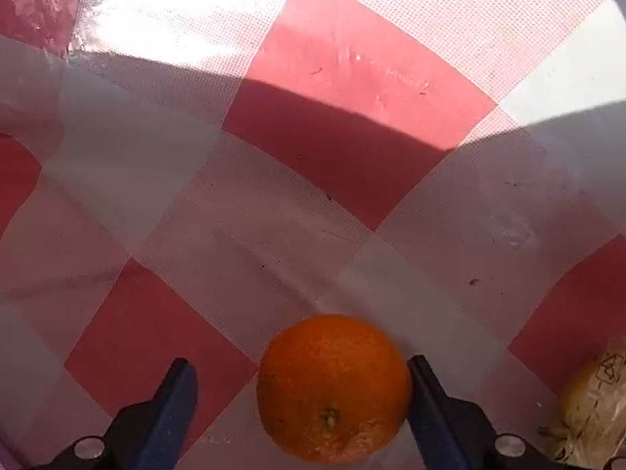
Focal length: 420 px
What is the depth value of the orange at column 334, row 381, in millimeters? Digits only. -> 96
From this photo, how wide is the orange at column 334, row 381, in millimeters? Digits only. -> 40
